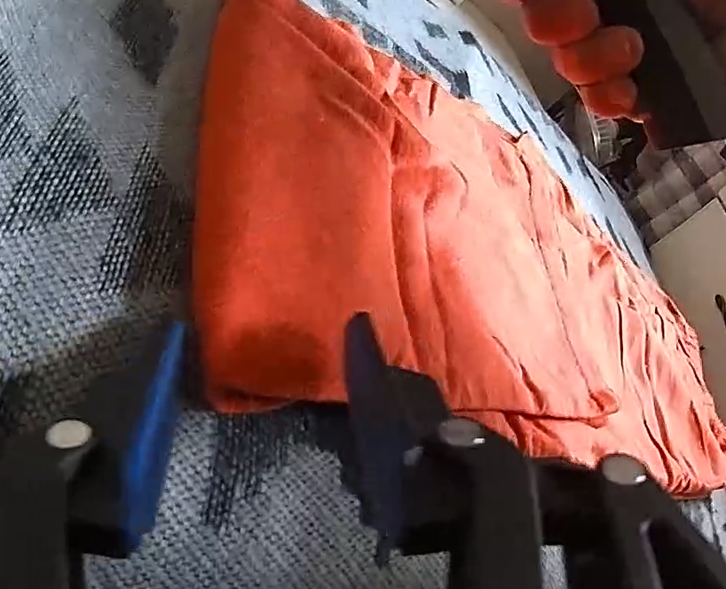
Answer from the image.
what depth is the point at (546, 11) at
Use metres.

0.173 metres

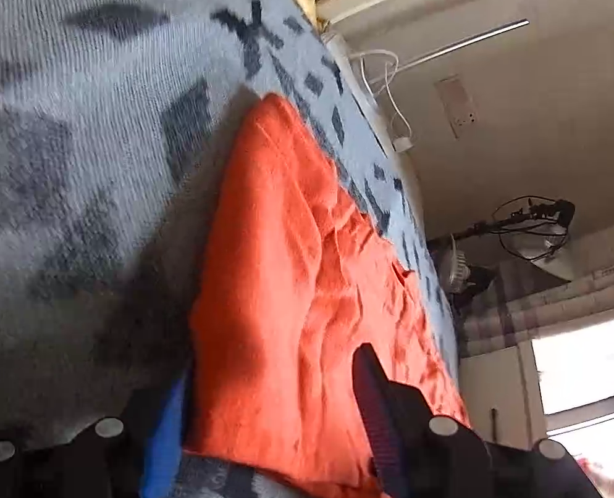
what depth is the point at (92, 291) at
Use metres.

0.104 metres

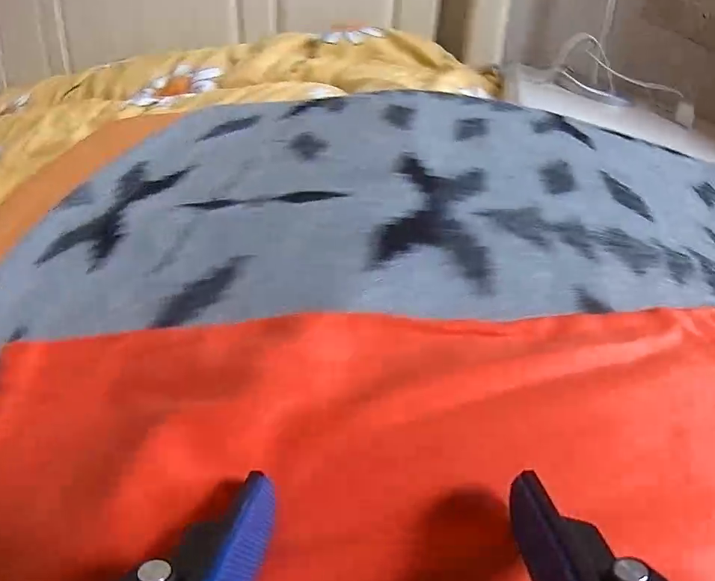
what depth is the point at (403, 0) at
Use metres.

0.750 metres

